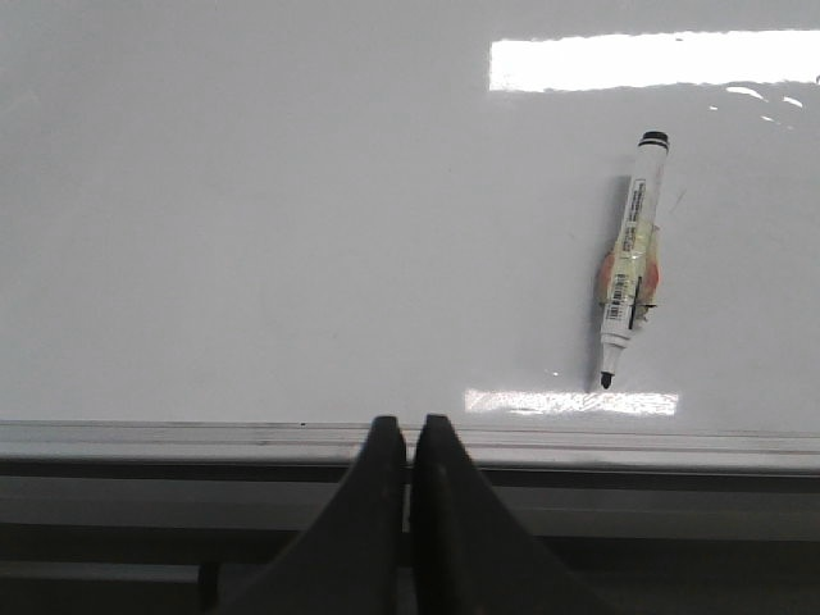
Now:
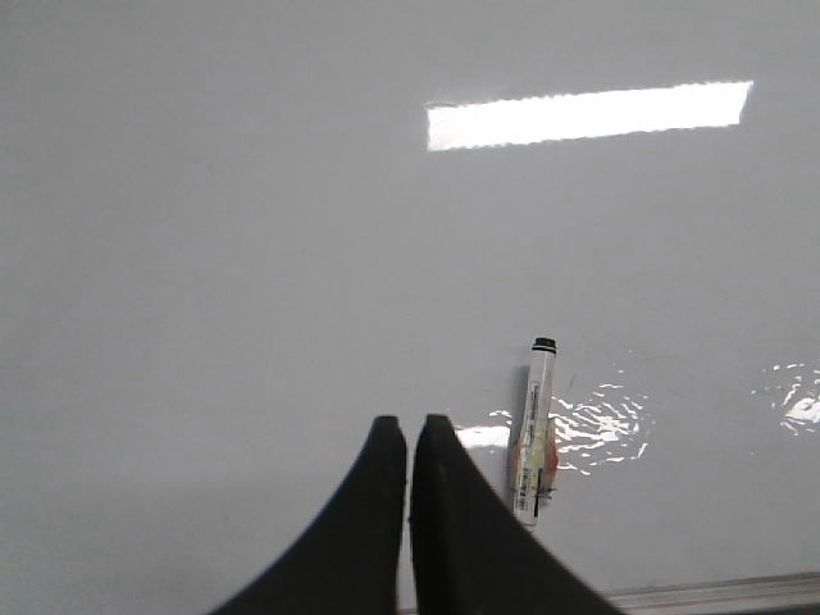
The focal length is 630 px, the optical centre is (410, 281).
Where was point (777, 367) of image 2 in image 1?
out of view
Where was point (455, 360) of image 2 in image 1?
[541, 163]
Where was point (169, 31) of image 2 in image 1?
out of view
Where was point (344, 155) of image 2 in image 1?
out of view
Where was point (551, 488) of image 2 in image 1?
[650, 305]
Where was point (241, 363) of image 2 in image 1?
[294, 151]
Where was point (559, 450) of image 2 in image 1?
[661, 267]
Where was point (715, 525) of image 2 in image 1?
out of view
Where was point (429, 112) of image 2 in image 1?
out of view
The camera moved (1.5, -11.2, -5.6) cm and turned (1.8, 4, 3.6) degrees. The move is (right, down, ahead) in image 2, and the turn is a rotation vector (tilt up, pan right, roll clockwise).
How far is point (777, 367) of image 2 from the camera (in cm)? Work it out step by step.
Match in image 1: out of view, so can't triangulate
Estimated depth ≈ 42.8 cm
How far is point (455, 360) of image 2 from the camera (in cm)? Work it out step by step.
Match in image 1: (541, 163)
Lens distortion: small
With the camera's turn undone = (541, 163) rotated by (-1.8, -4, -3.6) degrees = (488, 178)
Parallax in y = 178 - 360 = -182 px
Pixels from centre = 178 - 281 = -103 px
Depth = (focal length × move down - pixels from centre × move ahead) / parallax = (630 × (-11.2) - (-103) × (-5.6)) / (-182) = (-7056 - 576.8) / (-182) = -7632.8 / (-182) = 41.9 cm
